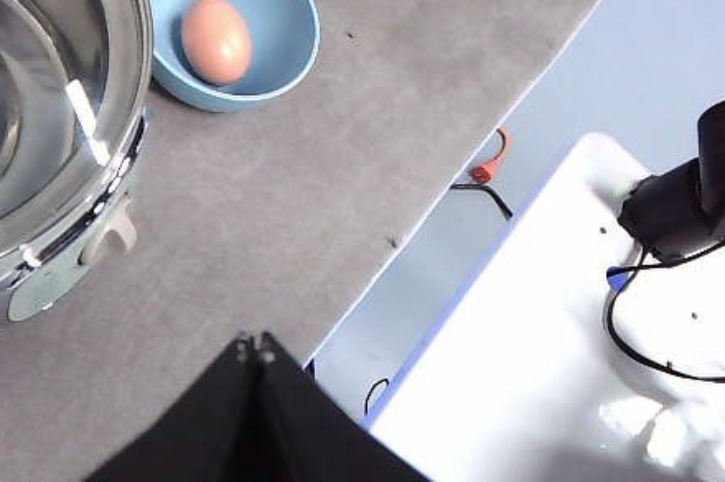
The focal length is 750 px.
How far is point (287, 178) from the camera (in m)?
0.494
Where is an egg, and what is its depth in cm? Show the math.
Position in the image: (218, 40)
Edge pixels: (185, 50), (248, 30)
Size in pixels = sqrt((248 - 185)**2 + (50 - 30)**2) = 66 px
True size ~ 4.3 cm
Depth = focal length * true size / size in pixels = 750 * 4.3 / 66 = 48.9 cm
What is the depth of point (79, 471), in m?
0.393
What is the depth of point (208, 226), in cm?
46.4
